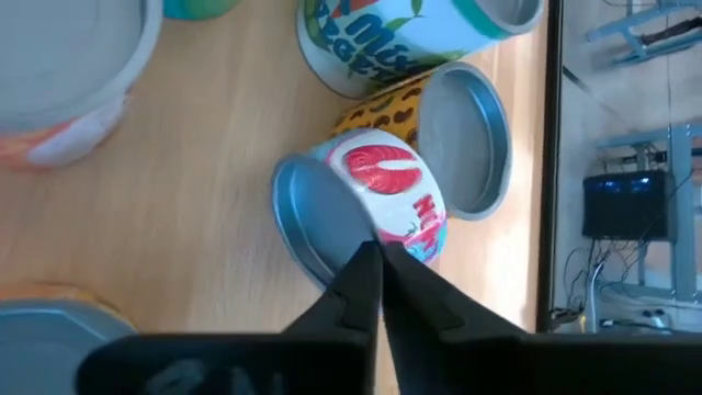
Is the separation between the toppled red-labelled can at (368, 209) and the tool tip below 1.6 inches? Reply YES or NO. YES
